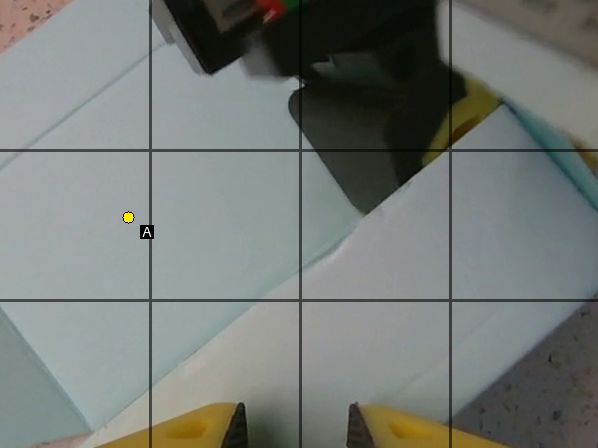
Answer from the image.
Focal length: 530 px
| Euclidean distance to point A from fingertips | 136 mm |
